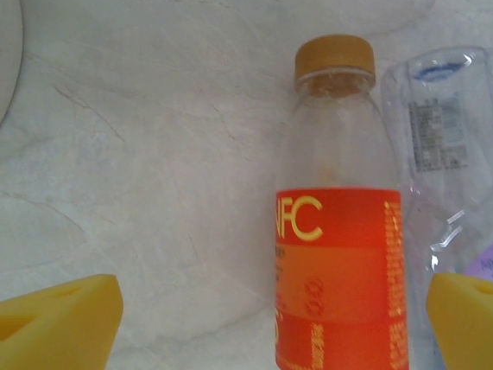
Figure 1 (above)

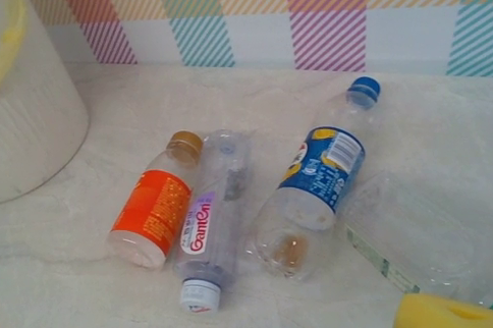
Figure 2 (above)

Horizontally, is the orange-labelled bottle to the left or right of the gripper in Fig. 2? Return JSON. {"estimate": "left"}
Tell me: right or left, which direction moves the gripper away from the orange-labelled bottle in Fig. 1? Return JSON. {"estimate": "left"}
